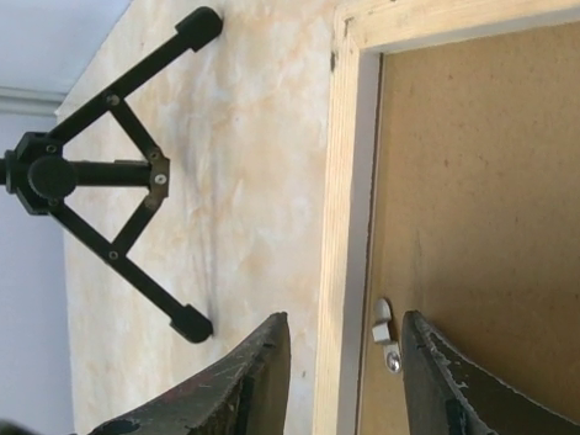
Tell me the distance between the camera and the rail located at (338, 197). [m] 0.164m
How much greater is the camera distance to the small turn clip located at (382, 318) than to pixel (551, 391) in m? 0.050m
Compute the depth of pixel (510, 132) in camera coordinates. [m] 0.119m
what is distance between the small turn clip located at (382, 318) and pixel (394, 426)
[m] 0.034m
